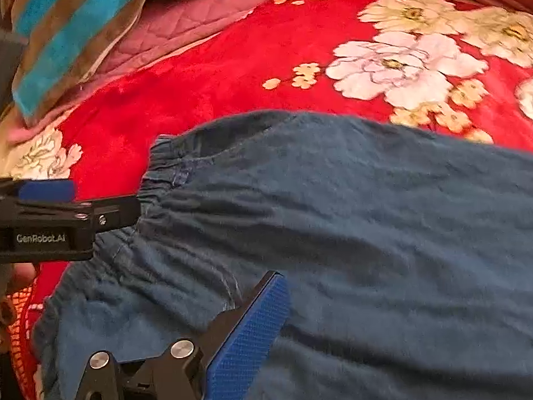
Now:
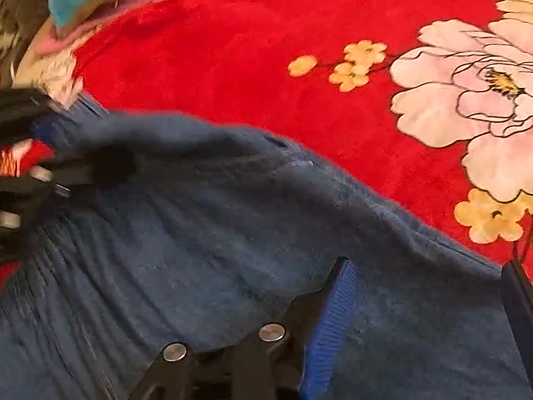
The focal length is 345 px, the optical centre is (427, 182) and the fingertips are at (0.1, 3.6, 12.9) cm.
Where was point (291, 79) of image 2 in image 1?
[268, 91]
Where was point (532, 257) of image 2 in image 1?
[439, 127]
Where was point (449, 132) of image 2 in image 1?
[372, 91]
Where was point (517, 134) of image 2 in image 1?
[409, 83]
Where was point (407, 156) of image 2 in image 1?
[355, 105]
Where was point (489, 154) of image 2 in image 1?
[397, 94]
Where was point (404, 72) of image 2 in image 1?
[334, 72]
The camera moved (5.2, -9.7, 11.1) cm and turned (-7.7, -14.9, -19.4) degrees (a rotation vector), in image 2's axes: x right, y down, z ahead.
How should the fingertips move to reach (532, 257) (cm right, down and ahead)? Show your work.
Match in image 1: (439, 127)
Lens distortion: small
Without the rotation = (439, 127) rotated by (7.7, 14.9, 19.4) degrees = (560, 98)
Parallax in y = 98 - 257 = -159 px
Pixels from centre = 98 - 182 = -84 px
Depth = (focal length · move down - pixels from centre · move ahead) / parallax = (345 · (-9.7) - (-84) · 11.1) / (-159) = (-3346.5 - (-932.4)) / (-159) = -2414.1 / (-159) = 15.2 cm
Right of the camera ≈ 4.9 cm
Down from the camera ≈ 3.4 cm
From the fingertips = (right, down, depth) - fingertips = (4.9, 3.4, 15.2) - (0.1, 3.6, 12.9) = (4.8, -0.2, 2.3) cm
Between the fingers? no
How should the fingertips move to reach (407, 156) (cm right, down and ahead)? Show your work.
Match in image 1: (355, 105)
Lens distortion: small
Without the rotation = (355, 105) rotated by (7.7, 14.9, 19.4) degrees = (482, 51)
Parallax in y = 51 - 156 = -105 px
Pixels from centre = 51 - 182 = -131 px
Depth = (focal length · move down - pixels from centre · move ahead) / parallax = (345 · (-9.7) - (-131) · 11.1) / (-105) = (-3346.5 - (-1454.1)) / (-105) = -1892.4 / (-105) = 18.0 cm
Right of the camera = (x - centre x) · depth / focal length = (407 - 427) · 18.0 / 345 = -1.0 cm
Down from the camera = (y - centre y) · depth / focal length = (156 - 182) · 18.0 / 345 = -1.4 cm
From the fingertips = (right, down, depth) - fingertips = (-1.0, -1.4, 18.0) - (0.1, 3.6, 12.9) = (-1.1, -5.0, 5.1) cm
Between the fingers? no
